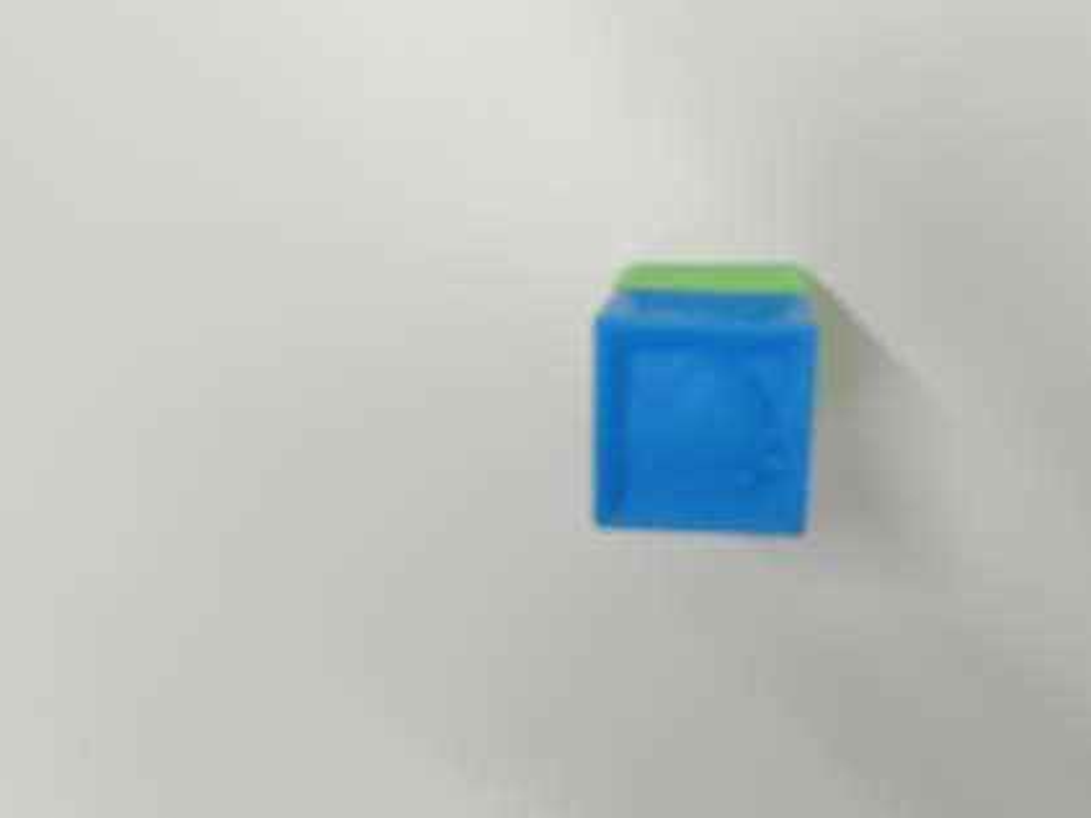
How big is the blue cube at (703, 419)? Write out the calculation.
Actual size ~ 6.1 cm
Endpoints: (699, 531), (708, 296)
Size in pixels = sqrt((708 - 699)**2 + (531 - 296)**2) = 235 px
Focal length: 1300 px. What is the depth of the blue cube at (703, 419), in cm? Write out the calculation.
Distance from the camera = focal length * actual size / size in pixels = 1300 * 6.1 / 235 = 33.7 cm
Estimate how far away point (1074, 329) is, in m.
0.42
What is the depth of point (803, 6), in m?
0.39
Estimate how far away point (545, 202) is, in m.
0.40
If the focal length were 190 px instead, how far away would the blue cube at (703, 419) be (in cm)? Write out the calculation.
Distance from the camera = focal length * actual size / size in pixels = 190 * 6.1 / 235 = 4.9 cm
